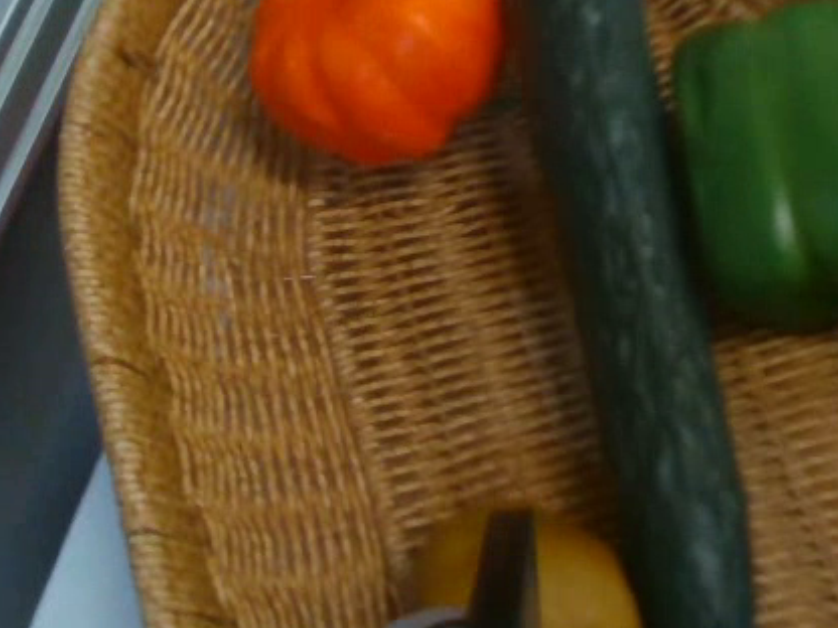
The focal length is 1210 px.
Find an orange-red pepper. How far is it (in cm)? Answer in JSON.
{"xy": [379, 19], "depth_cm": 33.6}
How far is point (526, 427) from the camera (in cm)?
35.6
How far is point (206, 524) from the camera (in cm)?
32.4
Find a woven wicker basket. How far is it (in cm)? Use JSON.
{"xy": [335, 349], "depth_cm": 36.8}
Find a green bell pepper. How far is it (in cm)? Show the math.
Location: (800, 103)
Endpoints: (785, 9), (830, 324)
Span in the image = sqrt((830 - 785)**2 + (324 - 9)**2) = 318 px
Real span ~ 8.6 cm
Depth = focal length * real span / span in the image = 1210 * 8.6 / 318 = 32.7 cm
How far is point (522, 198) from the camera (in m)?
0.38
